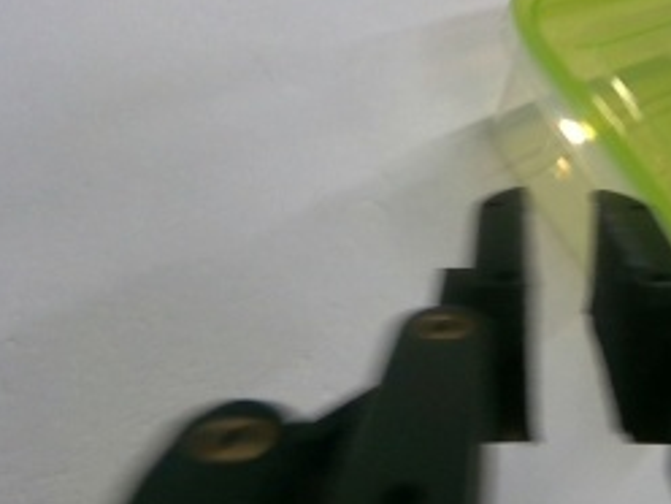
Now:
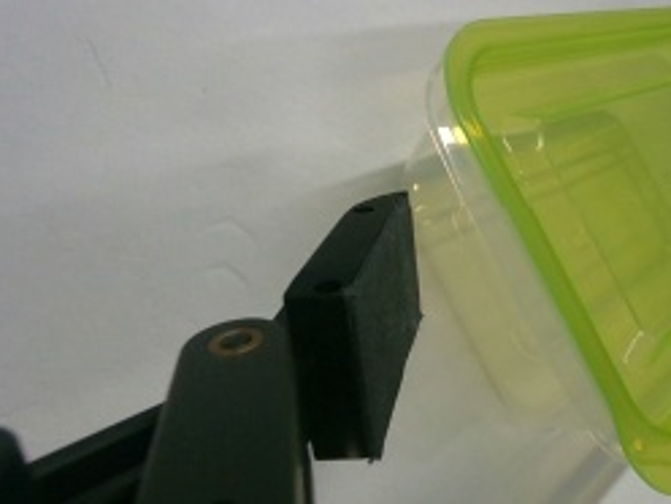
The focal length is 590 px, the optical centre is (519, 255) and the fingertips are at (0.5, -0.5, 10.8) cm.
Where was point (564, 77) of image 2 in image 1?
[614, 16]
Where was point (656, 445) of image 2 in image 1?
out of view
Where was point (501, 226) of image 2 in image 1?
[587, 142]
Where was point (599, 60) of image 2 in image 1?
[644, 0]
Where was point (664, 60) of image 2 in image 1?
out of view
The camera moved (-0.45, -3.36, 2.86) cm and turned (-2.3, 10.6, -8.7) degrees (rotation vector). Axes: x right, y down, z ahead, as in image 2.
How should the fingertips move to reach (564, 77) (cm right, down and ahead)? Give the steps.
In image 1: (614, 16)
Lens distortion: small
With the camera's turn undone = (614, 16) rotated by (2.3, -10.6, 8.7) degrees = (542, 2)
Parallax in y = 2 - 77 = -75 px
Pixels from centre = 2 - 255 = -253 px
Depth = (focal length × move down - pixels from centre × move ahead) / parallax = (590 × (-3.36) - (-253) × 2.86) / (-75) = (-1982.4 - (-723.58)) / (-75) = -1258.82 / (-75) = 16.8 cm
Right of the camera = (x - centre x) × depth / focal length = (564 - 519) × 16.8 / 590 = 1.3 cm
Down from the camera = (y - centre y) × depth / focal length = (77 - 255) × 16.8 / 590 = -5.1 cm
Offset = (right, down, depth) - fingertips = (1.3, -5.1, 16.8) - (0.5, -0.5, 10.8) = (0.8, -4.6, 6.0) cm
Between the fingers? no
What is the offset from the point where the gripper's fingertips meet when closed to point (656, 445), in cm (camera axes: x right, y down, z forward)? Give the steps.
In image 1: out of view, so can't triangulate
Estimated depth ≈ 12.1 cm
Right of the camera = (x - centre x) × depth / focal length = (656 - 519) × 12.1 / 590 = 2.8 cm
Down from the camera = (y - centre y) × depth / focal length = (445 - 255) × 12.1 / 590 = 3.9 cm
Offset = (right, down, depth) - fingertips = (2.8, 3.9, 12.1) - (0.5, -0.5, 10.8) = (2.3, 4.4, 1.3) cm
Between the fingers? no
